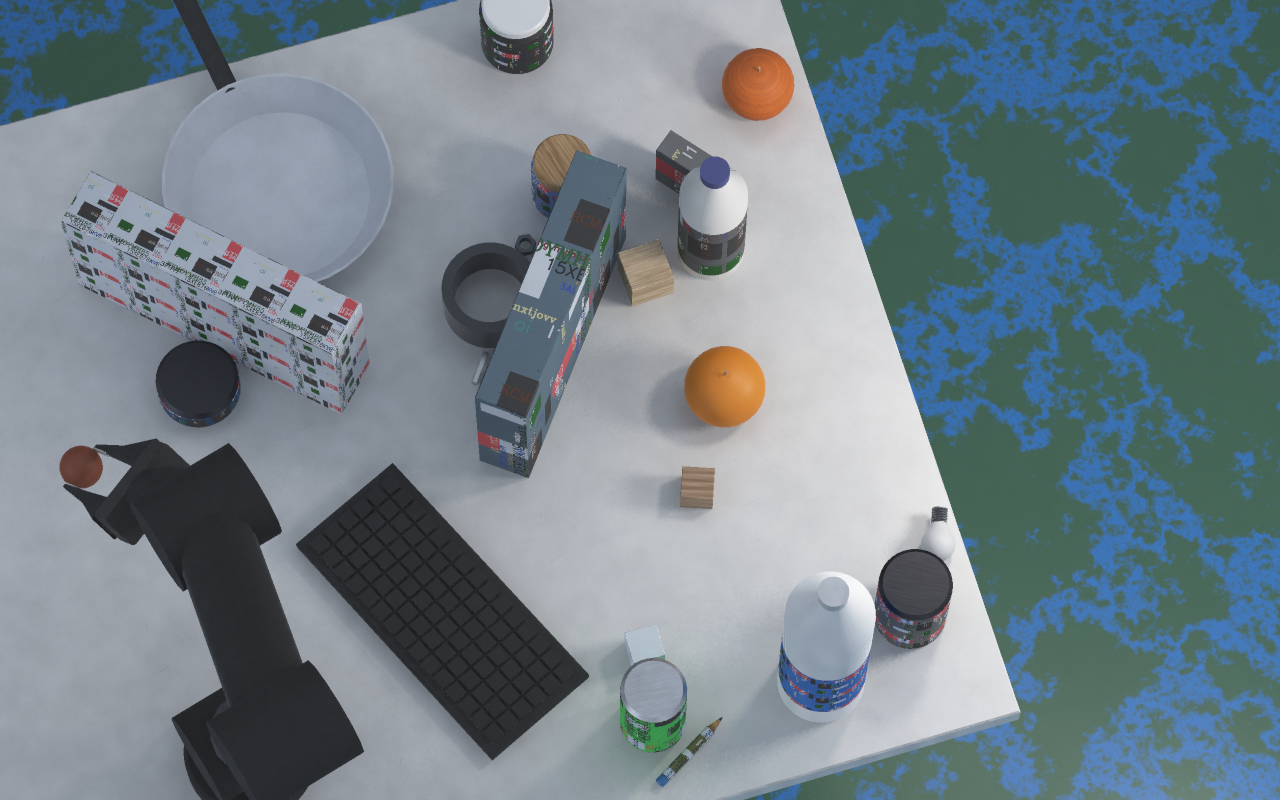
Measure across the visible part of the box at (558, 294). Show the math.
Real size ≈ 33.7 cm
Endpoints: (491, 464), (612, 163)
Size in the image = sqrt((612 - 491)^2 + (464 - 163)^2) = 324 px
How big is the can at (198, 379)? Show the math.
Real size ≈ 8.9 cm
Endpoints: (198, 341), (198, 426)
Size in the image = 426 - 341 = 85 px
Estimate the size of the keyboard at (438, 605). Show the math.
Real size ≈ 30.1 cm
Endpoints: (344, 503), (540, 717)
Size in the image = sqrt((540 - 344)^2 + (717 - 503)^2) = 290 px
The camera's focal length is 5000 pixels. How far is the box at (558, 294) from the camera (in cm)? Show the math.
Depth = focal length * real size / size in the image = 5000 * 33.7 / 324 = 520.1 cm
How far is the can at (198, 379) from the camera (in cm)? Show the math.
Depth = focal length * real size / size in the image = 5000 * 8.9 / 85 = 523.5 cm
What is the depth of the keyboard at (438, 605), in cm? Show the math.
Depth = focal length * real size / size in the image = 5000 * 30.1 / 290 = 519.0 cm
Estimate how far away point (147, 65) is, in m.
5.96
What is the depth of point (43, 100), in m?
5.95
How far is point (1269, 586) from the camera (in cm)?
575.9
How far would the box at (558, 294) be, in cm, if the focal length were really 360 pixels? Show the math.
Depth = focal length * real size / size in the image = 360 * 33.7 / 324 = 37.4 cm
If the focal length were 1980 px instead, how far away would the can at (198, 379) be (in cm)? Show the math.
Depth = focal length * real size / size in the image = 1980 * 8.9 / 85 = 207.3 cm
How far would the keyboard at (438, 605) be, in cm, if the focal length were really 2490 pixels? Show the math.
Depth = focal length * real size / size in the image = 2490 * 30.1 / 290 = 258.4 cm
